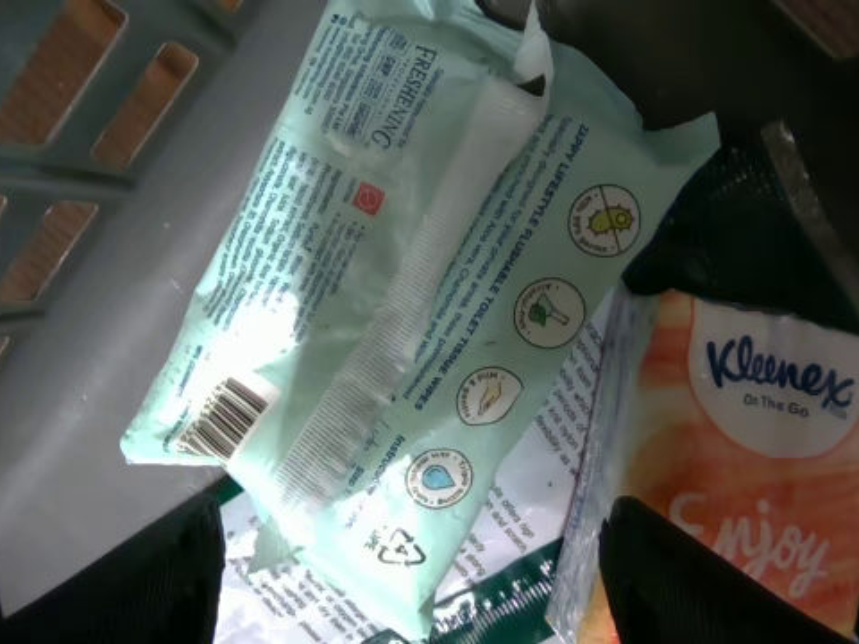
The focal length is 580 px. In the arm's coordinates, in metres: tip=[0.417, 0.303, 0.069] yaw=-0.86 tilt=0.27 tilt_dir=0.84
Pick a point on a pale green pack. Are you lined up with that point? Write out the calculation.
Pale green pack: at (353, 385)
Spot straight below the gripper: (404, 483)
Offset right in the image ≈ -0.010 m
Offset up in the image ≈ 0.017 m
Image right, in the arm's axes = (cos(yaw), sin(yaw)) = (cos(-0.86), sin(-0.86)) = (0.652, -0.758)
Image up, in the arm's axes = (-sin(yaw), cos(yaw)) = (0.758, 0.652)
Move = offset right × image right + offset up × image up = -0.010 × (0.652, -0.758) + 0.017 × (0.758, 0.652) = (0.006, 0.019) m
Goal = tip + move = (0.417, 0.303) + (0.006, 0.019) = (0.423, 0.322) m
Length of the move = √(0.006² + 0.019²) = 0.01992 m
Lined up (within 0.02 m)? 0.01992 < 0.02, so yes
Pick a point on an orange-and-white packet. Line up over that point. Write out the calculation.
Orange-and-white packet: at (747, 405)
Spot straight below the gripper: (404, 483)
Offset right in the image ≈ 0.061 m
Offset up in the image ≈ 0.017 m
Image right, in the arm's axes = (cos(yaw), sin(yaw)) = (cos(-0.86), sin(-0.86)) = (0.652, -0.758)
Image up, in the arm's axes = (-sin(yaw), cos(yaw)) = (0.758, 0.652)
Move = offset right × image right + offset up × image up = 0.061 × (0.652, -0.758) + 0.017 × (0.758, 0.652) = (0.053, -0.035) m
Goal = tip + move = (0.417, 0.303) + (0.053, -0.035) = (0.470, 0.268) m
Length of the move = √(0.053² + (-0.035)²) = 0.064 m
Lined up already (within 0.02 m)? 0.064 ≥ 0.02, so no
